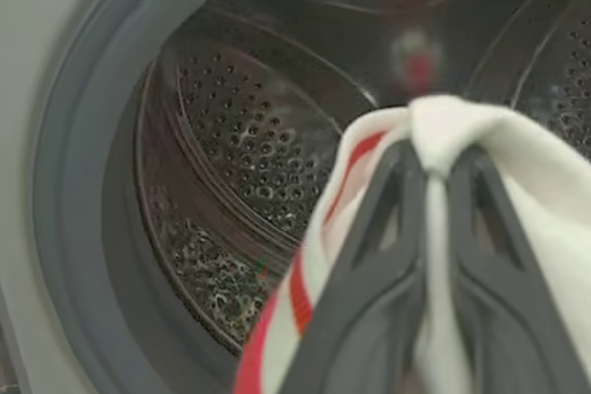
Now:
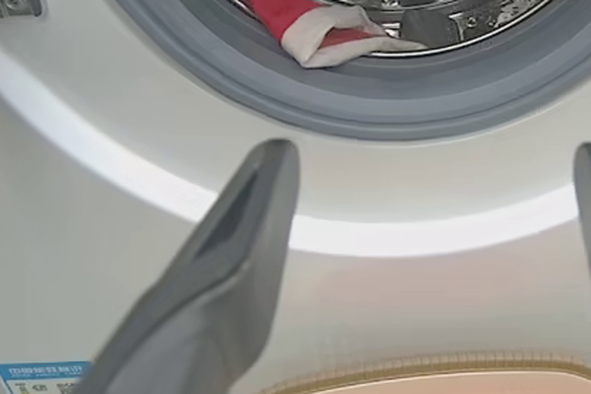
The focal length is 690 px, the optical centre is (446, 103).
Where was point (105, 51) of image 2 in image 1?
out of view
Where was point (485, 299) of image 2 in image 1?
out of view
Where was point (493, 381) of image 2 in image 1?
out of view
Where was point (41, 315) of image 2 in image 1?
out of view
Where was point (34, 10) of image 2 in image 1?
out of view
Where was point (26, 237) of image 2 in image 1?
out of view
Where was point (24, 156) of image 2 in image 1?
out of view
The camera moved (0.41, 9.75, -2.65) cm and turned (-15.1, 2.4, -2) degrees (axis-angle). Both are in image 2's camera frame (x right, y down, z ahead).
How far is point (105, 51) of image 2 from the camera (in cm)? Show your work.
Match in image 1: out of view, so can't triangulate
Depth ≈ 35.1 cm
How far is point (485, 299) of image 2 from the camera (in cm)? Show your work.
Match in image 1: out of view, so can't triangulate
Depth ≈ 44.5 cm
